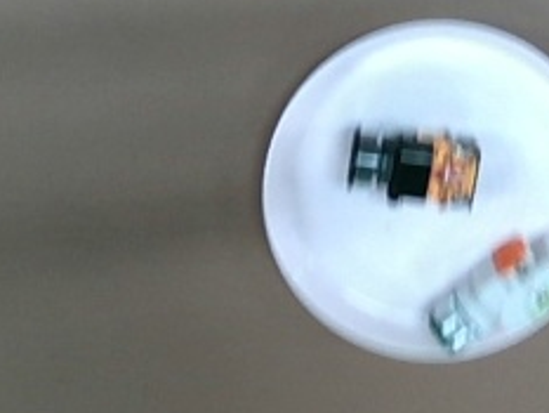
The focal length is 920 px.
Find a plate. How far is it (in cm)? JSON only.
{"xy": [364, 260], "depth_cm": 50.7}
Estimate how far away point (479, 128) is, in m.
0.49
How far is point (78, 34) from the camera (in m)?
0.48
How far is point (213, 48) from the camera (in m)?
0.48
